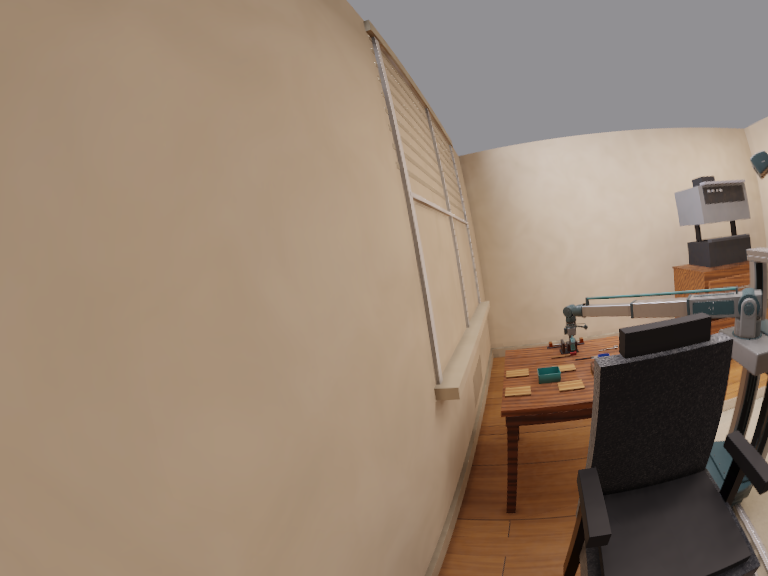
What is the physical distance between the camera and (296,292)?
1.858ft

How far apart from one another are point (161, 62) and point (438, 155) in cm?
210.3

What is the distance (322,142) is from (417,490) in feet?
3.864

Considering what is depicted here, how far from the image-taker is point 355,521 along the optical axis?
0.600 m

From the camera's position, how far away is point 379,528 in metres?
0.691

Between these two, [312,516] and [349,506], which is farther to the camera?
[349,506]

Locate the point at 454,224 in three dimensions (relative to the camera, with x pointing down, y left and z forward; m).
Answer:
(-0.504, -0.560, 2.394)

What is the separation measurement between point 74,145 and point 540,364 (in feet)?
6.610

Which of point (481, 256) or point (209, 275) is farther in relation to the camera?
point (481, 256)

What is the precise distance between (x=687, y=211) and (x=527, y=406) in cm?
283.3

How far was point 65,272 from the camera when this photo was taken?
0.653ft

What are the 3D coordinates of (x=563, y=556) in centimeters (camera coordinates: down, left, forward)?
(125.3, -83.8, 89.0)

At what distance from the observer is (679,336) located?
2.054ft

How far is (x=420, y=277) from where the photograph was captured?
4.253ft

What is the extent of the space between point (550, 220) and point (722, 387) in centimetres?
327.2

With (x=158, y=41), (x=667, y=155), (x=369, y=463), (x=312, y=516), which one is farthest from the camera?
(x=667, y=155)

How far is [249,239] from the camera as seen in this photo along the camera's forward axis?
1.540 feet

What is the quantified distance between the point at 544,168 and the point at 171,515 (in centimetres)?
424.8

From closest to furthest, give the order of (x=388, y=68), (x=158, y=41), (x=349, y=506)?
1. (x=158, y=41)
2. (x=349, y=506)
3. (x=388, y=68)

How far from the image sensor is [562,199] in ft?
10.927

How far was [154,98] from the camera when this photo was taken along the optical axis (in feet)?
0.966

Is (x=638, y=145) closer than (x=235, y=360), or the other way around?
(x=235, y=360)

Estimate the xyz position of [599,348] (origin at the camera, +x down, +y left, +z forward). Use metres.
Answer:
(0.378, -1.347, 1.597)
